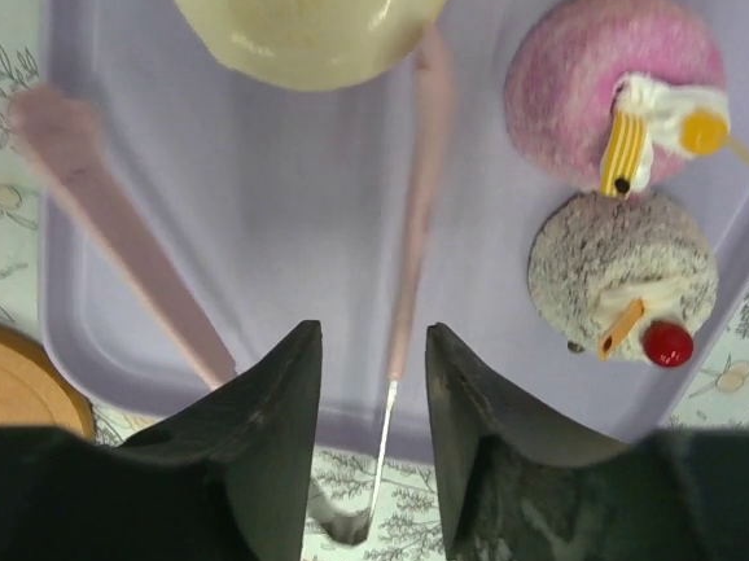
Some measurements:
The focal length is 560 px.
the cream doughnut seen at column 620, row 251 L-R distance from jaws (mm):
right by 69
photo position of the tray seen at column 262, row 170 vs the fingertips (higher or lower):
higher
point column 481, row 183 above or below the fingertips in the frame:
above
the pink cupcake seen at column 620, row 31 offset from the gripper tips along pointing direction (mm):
45
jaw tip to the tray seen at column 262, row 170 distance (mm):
62
